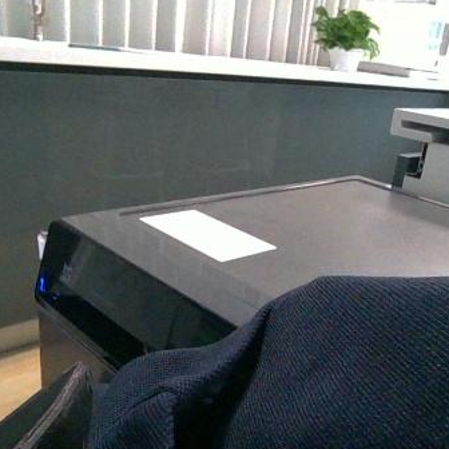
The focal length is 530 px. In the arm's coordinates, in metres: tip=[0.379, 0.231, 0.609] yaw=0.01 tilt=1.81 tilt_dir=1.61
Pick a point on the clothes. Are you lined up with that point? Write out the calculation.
Clothes: at (402, 430)
Spot straight below the gripper: (296, 370)
Offset right in the picture ≈ 0.010 m
Offset up in the picture ≈ -0.030 m
Picture right, in the arm's axes = (cos(yaw), sin(yaw)) = (cos(0.01), sin(0.01)) = (1.000, 0.010)
Picture up, in the arm's axes = (-sin(yaw), cos(yaw)) = (-0.010, 1.000)
Move = offset right × picture right + offset up × picture up = 0.010 × (1.000, 0.010) + (-0.030) × (-0.010, 1.000) = (0.010, -0.030) m
Target = tip + move = (0.379, 0.231) + (0.010, -0.030) = (0.389, 0.201) m
Distance to move = √(0.010² + (-0.030)²) = 0.032 m
Lined up (within 0.02 m)? 0.032 ≥ 0.02, so no
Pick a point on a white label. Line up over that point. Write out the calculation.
White label: at (206, 235)
Spot straight below the gripper: (296, 370)
Offset right in the picture ≈ -0.044 m
Offset up in the picture ≈ 0.412 m
Picture right, in the arm's axes = (cos(yaw), sin(yaw)) = (cos(0.01), sin(0.01)) = (1.000, 0.010)
Picture up, in the arm's axes = (-sin(yaw), cos(yaw)) = (-0.010, 1.000)
Move = offset right × picture right + offset up × picture up = -0.044 × (1.000, 0.010) + 0.412 × (-0.010, 1.000) = (-0.048, 0.412) m
Target = tip + move = (0.379, 0.231) + (-0.048, 0.412) = (0.331, 0.643) m
Distance to move = √((-0.048)² + 0.412²) = 0.415 m
Lined up to begin with (within 0.02 m)? 0.415 ≥ 0.02, so no
